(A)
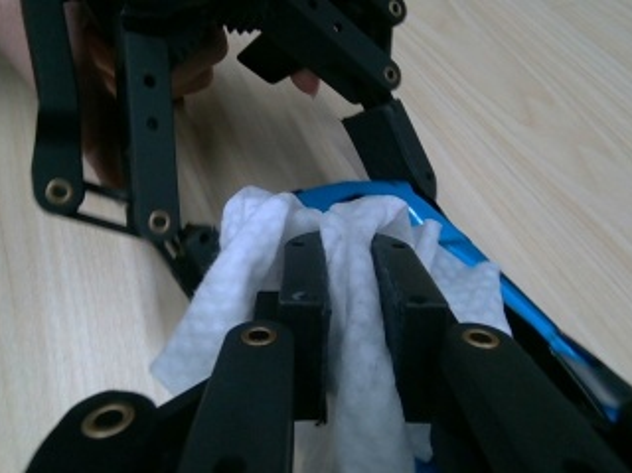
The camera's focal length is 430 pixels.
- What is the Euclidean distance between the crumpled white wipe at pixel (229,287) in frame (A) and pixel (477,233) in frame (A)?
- 12.0 cm
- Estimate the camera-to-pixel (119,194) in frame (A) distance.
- 10.2 cm
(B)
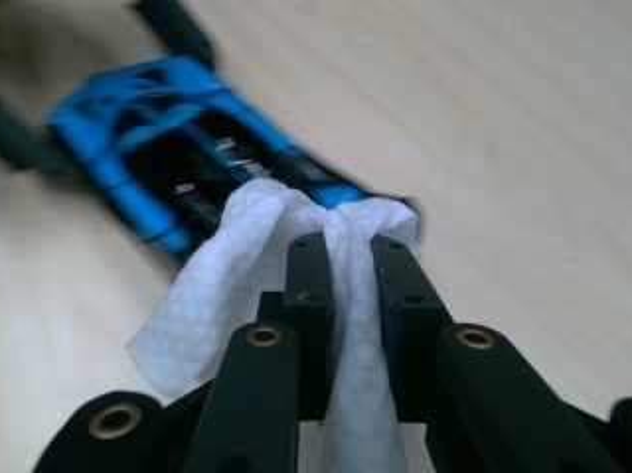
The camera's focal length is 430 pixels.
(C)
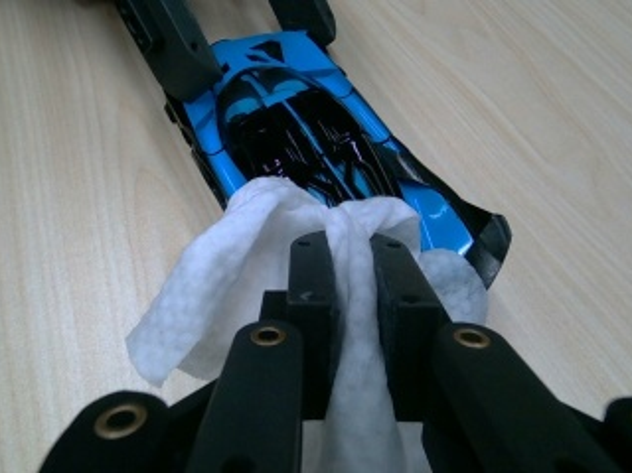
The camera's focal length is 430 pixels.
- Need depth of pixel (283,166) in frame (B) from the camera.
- 15.0 cm
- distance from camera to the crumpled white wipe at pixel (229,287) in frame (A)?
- 7.3 cm
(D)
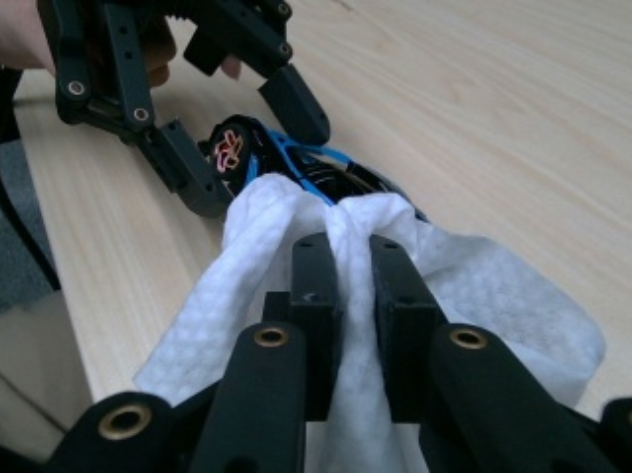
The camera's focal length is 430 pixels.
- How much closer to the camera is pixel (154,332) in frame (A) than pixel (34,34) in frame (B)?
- 7.1 cm
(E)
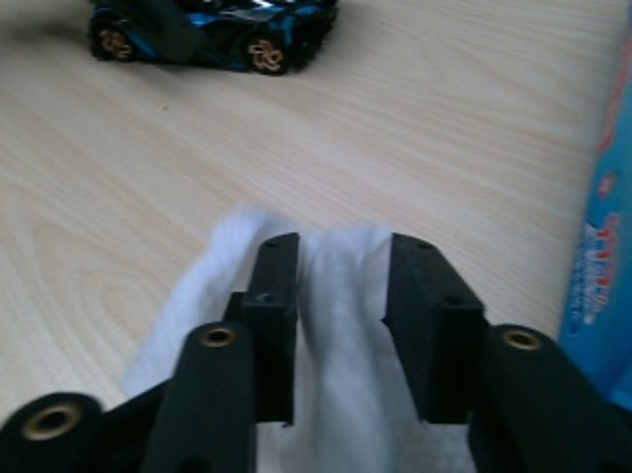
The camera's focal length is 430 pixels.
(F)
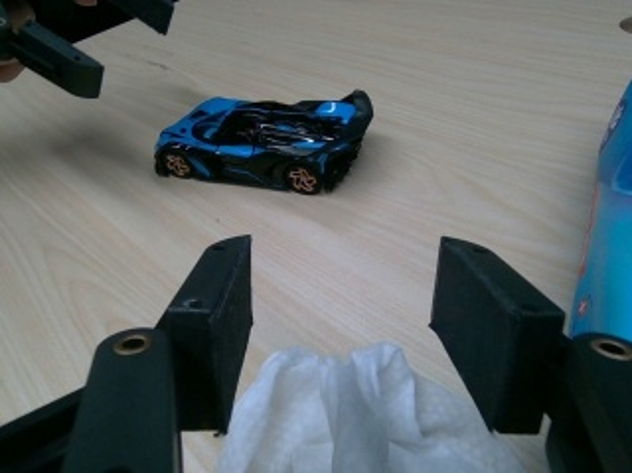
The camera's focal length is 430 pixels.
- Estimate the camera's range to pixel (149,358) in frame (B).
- 7.3 cm
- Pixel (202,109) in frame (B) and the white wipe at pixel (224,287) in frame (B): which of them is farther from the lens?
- pixel (202,109) in frame (B)
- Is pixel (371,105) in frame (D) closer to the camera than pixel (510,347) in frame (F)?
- no
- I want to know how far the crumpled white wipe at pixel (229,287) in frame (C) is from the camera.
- 8.1 cm
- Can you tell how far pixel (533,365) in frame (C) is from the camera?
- 14.2 cm
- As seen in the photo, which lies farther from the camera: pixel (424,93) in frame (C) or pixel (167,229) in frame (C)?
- pixel (424,93) in frame (C)
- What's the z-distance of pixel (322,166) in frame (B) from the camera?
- 15.3 cm
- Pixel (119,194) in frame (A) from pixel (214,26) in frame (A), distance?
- 6.9 cm
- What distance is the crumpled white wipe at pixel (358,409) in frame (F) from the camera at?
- 13.5 cm
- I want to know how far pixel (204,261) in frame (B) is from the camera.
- 7.5 cm
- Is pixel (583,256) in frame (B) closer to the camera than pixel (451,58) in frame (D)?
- yes
